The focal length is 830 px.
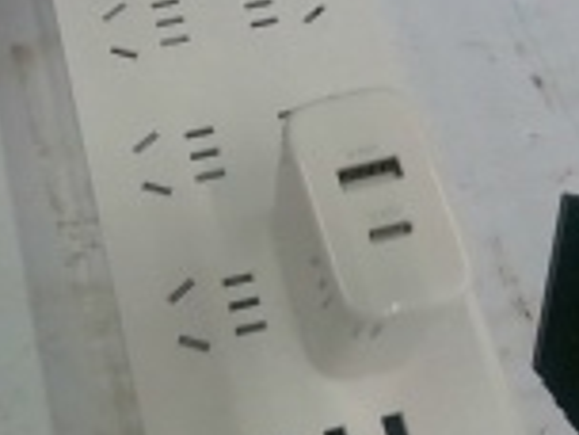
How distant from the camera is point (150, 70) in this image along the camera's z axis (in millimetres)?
226

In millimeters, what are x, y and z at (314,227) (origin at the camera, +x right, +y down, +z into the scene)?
(4, 2, 160)

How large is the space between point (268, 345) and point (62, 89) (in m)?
0.112

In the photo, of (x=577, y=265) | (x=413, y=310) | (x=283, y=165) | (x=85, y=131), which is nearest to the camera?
(x=577, y=265)

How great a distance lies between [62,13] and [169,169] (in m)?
0.058

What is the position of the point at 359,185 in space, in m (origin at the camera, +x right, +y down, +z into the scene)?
(0.013, -0.006, 0.162)

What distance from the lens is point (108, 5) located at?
0.766 ft

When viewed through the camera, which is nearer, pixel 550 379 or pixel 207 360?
pixel 550 379

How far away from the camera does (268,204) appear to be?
8.33 inches

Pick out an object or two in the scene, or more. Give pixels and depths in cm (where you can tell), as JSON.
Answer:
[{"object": "charger", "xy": [371, 230], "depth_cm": 15.8}, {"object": "power strip", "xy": [279, 242]}]

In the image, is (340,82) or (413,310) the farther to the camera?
(340,82)

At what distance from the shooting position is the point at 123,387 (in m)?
0.217

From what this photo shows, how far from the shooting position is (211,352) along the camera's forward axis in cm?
19.4

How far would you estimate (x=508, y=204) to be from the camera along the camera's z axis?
25.2 cm

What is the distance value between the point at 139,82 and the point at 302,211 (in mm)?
79

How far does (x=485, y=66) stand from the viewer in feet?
0.890

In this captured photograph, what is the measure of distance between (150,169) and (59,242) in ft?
0.134

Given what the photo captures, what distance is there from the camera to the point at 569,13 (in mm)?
282
